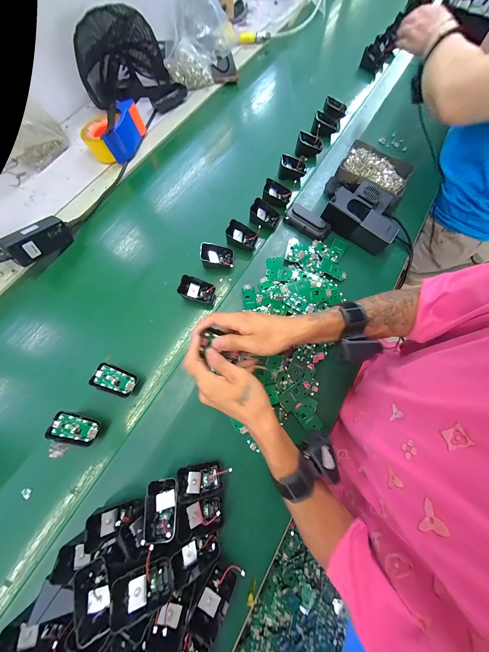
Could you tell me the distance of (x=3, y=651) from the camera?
0.850 feet

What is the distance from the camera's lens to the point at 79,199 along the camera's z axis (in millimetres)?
491

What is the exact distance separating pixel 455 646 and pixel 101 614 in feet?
1.195

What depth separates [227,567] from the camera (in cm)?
30.3

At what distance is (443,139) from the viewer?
52.3 centimetres

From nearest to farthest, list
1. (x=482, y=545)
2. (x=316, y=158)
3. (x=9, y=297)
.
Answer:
(x=482, y=545), (x=9, y=297), (x=316, y=158)

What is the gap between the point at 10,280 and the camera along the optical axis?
0.446 metres

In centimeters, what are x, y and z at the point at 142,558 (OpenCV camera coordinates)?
(-13.5, 30.9, 28.1)

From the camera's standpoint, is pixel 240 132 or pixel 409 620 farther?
pixel 240 132

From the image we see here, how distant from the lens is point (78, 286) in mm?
558

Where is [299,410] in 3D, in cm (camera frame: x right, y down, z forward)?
(9.8, 15.0, 37.7)

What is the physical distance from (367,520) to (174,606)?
0.952 feet

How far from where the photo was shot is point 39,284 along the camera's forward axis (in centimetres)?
49.9

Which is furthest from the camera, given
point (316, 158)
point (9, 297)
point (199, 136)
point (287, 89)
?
point (287, 89)

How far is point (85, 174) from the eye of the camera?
21.25 inches

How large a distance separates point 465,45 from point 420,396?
75.7 cm

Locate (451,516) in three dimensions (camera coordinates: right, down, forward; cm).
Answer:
(16.8, 15.5, 17.2)

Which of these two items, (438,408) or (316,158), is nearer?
(438,408)

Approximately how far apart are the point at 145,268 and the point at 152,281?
46mm

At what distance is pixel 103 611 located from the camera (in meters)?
0.260

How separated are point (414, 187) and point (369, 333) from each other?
0.596m

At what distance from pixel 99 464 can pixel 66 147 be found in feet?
2.550

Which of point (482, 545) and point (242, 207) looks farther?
point (242, 207)
